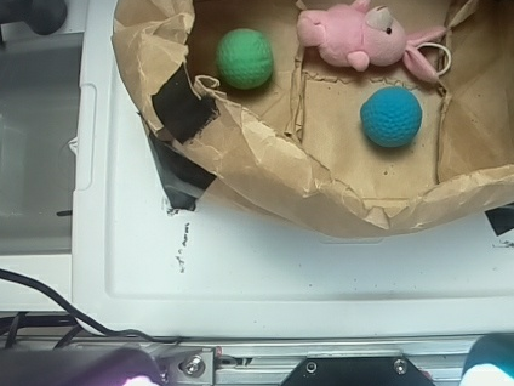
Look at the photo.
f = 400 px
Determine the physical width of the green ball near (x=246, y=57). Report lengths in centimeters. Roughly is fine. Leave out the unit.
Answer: 4
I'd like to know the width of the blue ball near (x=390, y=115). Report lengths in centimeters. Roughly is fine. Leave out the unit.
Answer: 4
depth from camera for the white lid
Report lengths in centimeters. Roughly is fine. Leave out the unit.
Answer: 29
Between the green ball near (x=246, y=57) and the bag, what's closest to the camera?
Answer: bag
